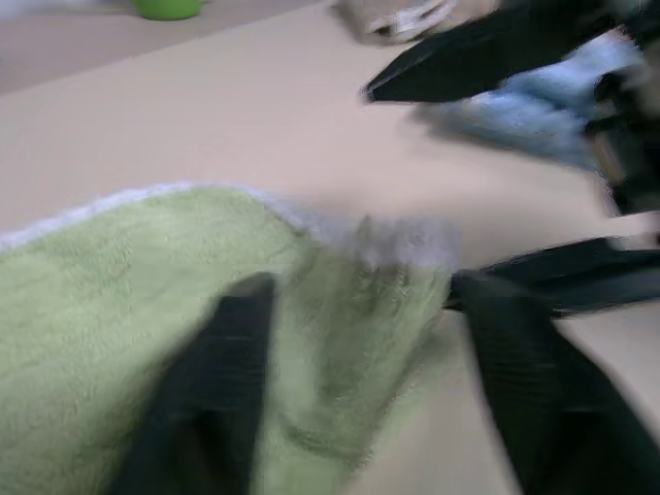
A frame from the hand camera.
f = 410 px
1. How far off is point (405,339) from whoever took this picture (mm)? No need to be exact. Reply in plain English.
The camera is 103 millimeters from point (405,339).
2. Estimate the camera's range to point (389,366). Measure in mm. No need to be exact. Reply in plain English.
Roughly 100 millimeters from the viewpoint.
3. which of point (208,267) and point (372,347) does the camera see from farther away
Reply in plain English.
The farther one is point (208,267).
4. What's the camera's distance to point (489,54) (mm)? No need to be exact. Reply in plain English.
Point (489,54) sits about 126 millimeters away.
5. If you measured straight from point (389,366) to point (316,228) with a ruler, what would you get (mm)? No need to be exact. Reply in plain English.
Around 57 millimeters.
